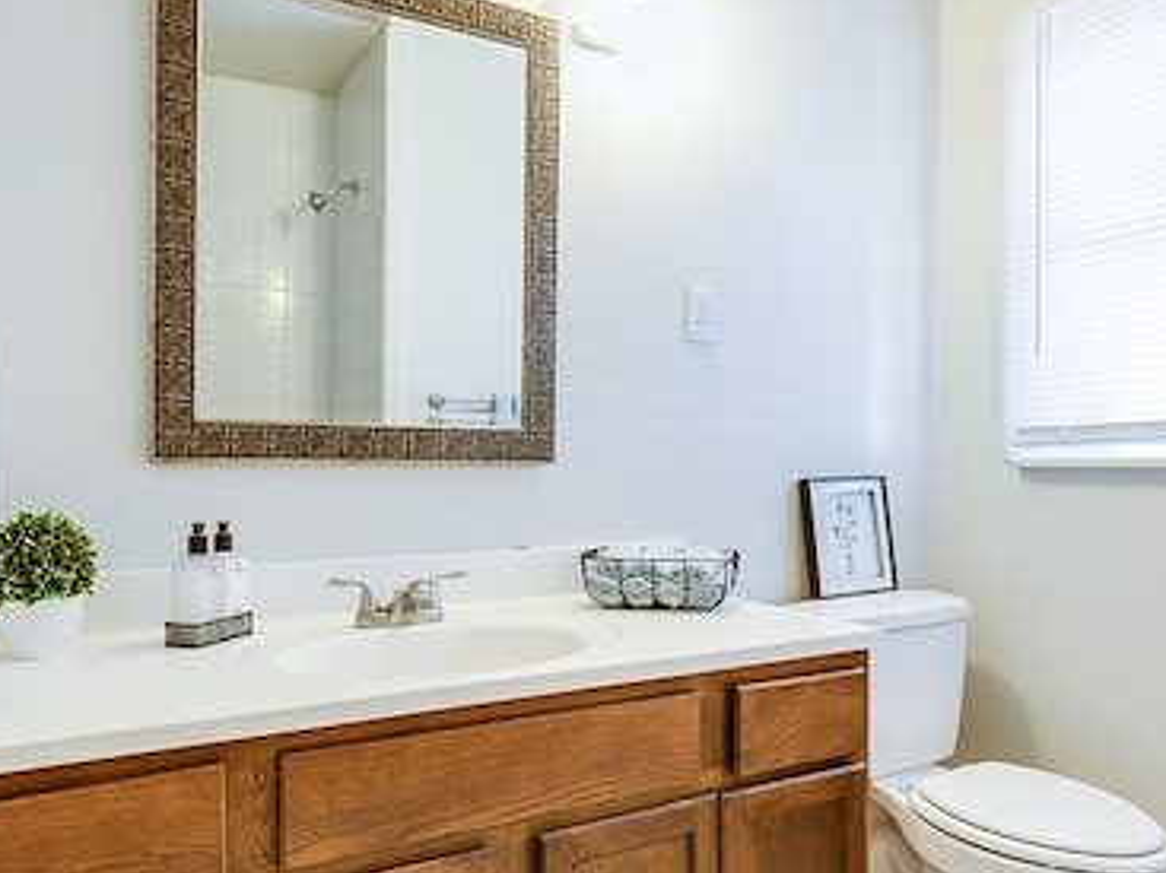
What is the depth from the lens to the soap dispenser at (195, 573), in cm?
127.8
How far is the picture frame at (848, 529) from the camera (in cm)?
206.2
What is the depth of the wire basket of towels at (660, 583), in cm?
156.8
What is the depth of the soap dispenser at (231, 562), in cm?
132.7
